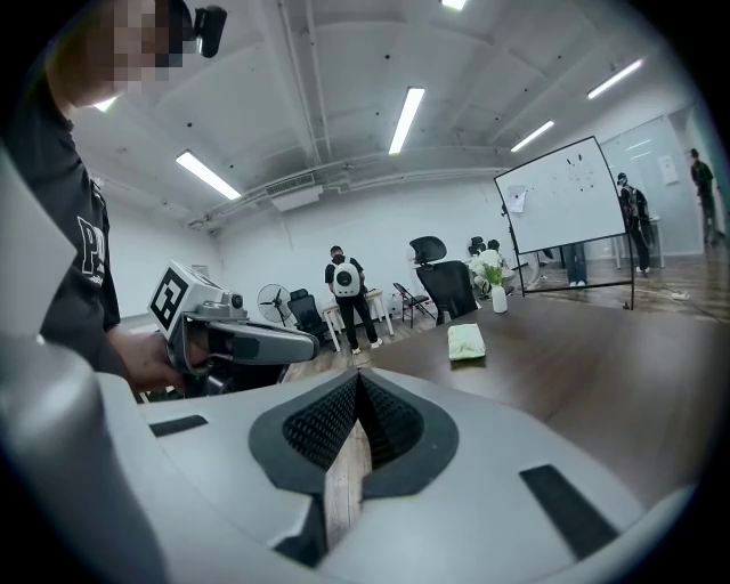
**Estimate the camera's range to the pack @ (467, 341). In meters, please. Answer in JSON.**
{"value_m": 0.45}

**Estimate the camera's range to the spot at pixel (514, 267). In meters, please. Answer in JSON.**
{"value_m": 3.83}

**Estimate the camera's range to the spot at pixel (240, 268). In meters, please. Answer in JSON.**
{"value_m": 3.43}

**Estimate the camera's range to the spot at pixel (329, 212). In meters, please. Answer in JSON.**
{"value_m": 3.54}

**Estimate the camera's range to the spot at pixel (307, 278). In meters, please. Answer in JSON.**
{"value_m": 3.55}

